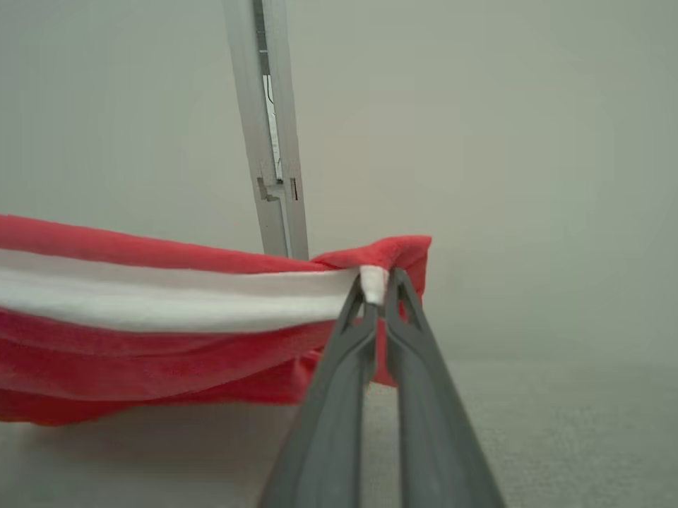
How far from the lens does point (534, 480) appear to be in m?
0.25

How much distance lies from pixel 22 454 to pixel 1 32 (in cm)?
60.0

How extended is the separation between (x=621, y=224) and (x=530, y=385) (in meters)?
0.35

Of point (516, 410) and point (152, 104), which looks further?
point (152, 104)

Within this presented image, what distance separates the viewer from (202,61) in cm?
50.6

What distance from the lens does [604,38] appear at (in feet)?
1.39

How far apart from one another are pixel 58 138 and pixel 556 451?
30.54 inches

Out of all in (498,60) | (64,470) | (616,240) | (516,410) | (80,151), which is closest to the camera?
(64,470)

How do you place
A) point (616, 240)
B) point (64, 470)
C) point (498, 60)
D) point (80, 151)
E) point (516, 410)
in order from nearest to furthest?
point (64, 470) < point (516, 410) < point (498, 60) < point (616, 240) < point (80, 151)

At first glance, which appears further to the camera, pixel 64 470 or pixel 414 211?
pixel 414 211

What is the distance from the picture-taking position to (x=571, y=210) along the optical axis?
51.1 cm

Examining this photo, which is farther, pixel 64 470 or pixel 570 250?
pixel 570 250

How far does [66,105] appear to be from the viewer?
0.55 meters

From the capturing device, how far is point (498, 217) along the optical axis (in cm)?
53.1

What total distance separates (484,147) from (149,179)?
527 mm

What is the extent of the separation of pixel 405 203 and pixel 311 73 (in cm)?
23.3

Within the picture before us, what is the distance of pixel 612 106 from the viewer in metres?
0.45

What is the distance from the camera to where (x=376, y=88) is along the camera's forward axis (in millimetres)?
490

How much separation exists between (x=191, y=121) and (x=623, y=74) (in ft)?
2.05

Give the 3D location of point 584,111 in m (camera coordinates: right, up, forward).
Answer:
(0.349, 0.204, 0.459)

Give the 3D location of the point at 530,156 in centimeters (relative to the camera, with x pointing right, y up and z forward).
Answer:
(28.5, 14.6, 49.2)

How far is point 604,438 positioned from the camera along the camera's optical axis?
0.28 m

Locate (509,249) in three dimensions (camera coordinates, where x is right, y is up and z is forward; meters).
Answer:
(0.280, 0.008, 0.547)
